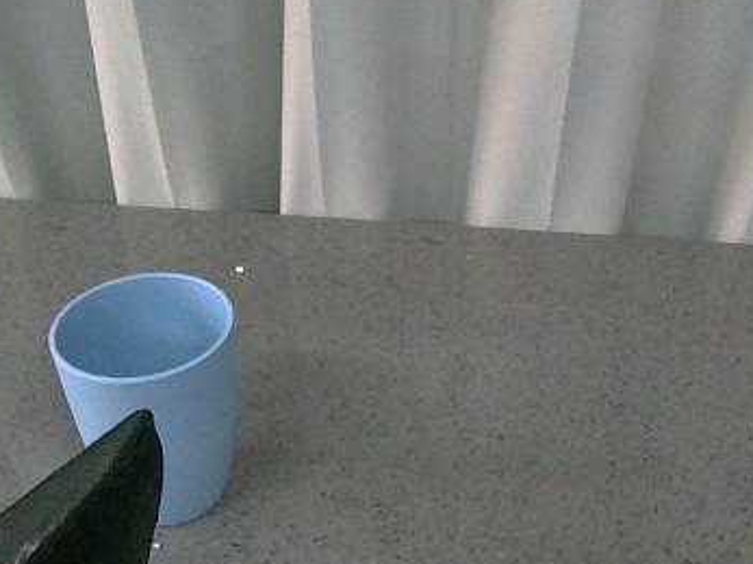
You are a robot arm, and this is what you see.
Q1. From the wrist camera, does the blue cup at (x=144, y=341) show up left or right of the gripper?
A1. left

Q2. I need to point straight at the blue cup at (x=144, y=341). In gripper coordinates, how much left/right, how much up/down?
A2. left 150 millimeters, down 177 millimeters

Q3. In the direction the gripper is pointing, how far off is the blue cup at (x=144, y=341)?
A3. 272 millimeters

